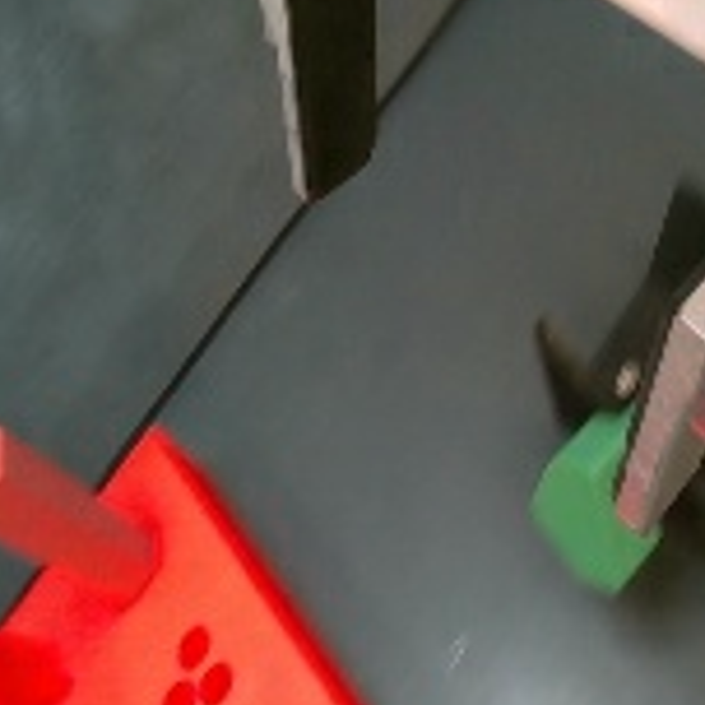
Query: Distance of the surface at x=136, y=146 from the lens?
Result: about 46.7 centimeters
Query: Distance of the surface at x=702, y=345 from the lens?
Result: about 9.8 centimeters
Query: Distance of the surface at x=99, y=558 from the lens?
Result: about 34.8 centimeters
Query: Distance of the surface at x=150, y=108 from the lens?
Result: about 46.8 centimeters
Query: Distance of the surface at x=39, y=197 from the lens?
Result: about 45.8 centimeters
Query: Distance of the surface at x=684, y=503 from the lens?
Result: about 29.6 centimeters
